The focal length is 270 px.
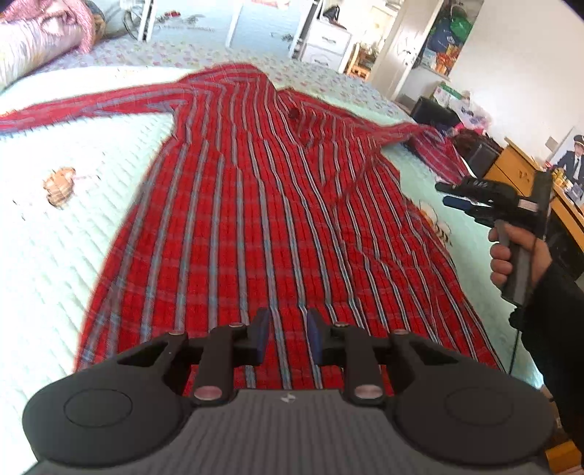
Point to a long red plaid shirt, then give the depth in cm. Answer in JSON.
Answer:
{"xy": [256, 219], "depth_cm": 27.8}

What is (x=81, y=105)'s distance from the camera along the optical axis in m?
0.339

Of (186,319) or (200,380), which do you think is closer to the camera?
(200,380)

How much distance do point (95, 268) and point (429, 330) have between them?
12.74 inches

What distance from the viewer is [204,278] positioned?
0.713ft

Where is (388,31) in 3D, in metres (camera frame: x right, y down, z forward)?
(1.166, -2.526, 2.264)

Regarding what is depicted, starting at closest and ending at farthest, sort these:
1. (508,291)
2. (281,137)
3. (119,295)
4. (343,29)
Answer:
(119,295) < (508,291) < (281,137) < (343,29)

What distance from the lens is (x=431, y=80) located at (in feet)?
6.676

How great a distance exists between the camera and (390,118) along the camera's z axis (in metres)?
0.863

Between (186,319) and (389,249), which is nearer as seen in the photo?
(186,319)

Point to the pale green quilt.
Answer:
(44, 256)

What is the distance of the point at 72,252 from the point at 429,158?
717 millimetres

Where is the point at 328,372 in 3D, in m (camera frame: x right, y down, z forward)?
(0.031, 0.096, 0.193)

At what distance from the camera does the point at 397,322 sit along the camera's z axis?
24.2cm

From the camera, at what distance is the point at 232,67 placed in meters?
0.526

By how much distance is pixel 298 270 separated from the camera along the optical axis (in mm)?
249

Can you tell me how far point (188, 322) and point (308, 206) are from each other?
0.186 meters

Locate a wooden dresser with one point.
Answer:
(518, 172)

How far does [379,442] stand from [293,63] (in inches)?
55.78

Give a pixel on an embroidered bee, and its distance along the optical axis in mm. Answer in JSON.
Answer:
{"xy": [58, 186], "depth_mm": 234}

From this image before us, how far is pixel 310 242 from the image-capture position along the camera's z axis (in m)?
0.273
